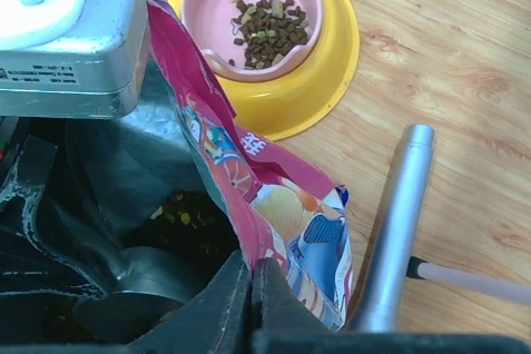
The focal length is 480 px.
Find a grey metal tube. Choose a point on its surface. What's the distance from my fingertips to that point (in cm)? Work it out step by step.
Where the fingertips would meet: at (254, 263), depth ≈ 14.9 cm
Grey metal tube: at (391, 225), depth ≈ 42.4 cm
Ahead = object depth - fingertip depth = 42.4 - 14.9 = 27.5 cm
Right of the fingertips ≈ 11.1 cm
Down from the fingertips ≈ 0.0 cm
Distance = √(ahead² + right² + down²) = √(27.5² + 11.1² + 0.0²) = 29.7 cm
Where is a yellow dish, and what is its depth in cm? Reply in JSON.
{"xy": [330, 65], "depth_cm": 44.8}
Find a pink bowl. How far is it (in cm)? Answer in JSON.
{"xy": [252, 13], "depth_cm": 45.2}
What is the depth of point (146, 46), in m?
0.132
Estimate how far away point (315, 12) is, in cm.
44.0
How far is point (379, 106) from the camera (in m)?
0.471
